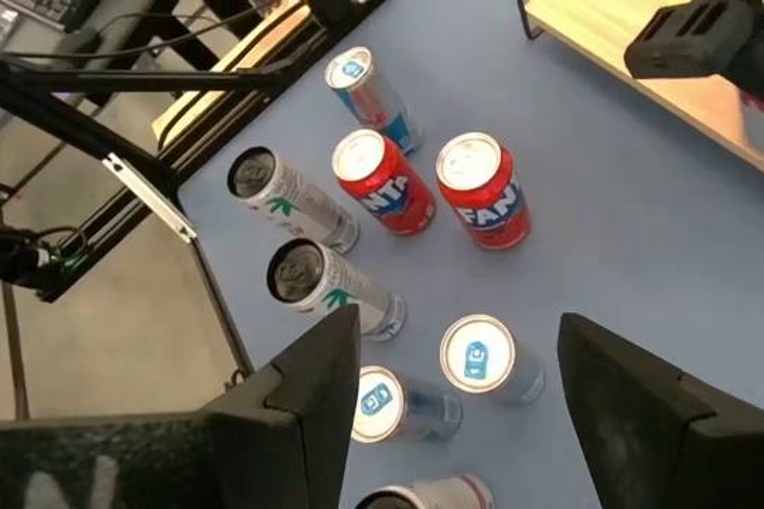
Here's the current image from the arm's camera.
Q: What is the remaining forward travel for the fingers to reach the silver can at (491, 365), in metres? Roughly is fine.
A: About 0.16 metres
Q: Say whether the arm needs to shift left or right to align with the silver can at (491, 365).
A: Right
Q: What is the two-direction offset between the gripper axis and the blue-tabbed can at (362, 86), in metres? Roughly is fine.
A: Left: 0.07 metres, up: 0.05 metres
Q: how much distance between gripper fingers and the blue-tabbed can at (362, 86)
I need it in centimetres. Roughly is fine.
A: About 39 centimetres
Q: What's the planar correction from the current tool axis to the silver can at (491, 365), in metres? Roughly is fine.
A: Right: 0.04 metres, down: 0.12 metres
